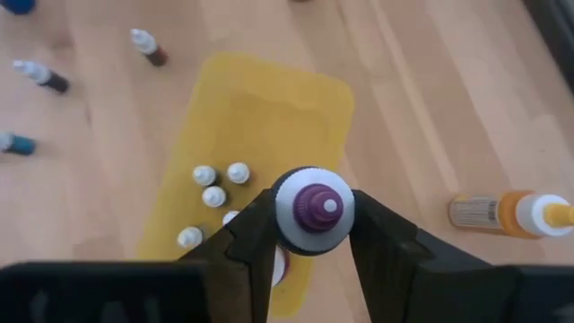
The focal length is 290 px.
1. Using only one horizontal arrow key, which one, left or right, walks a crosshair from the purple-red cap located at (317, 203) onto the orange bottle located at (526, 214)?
right
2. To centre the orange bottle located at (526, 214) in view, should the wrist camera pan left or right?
right
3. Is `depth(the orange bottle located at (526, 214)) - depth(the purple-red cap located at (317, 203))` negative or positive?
positive
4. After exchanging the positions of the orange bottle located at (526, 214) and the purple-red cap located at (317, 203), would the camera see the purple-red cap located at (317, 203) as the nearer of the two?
no
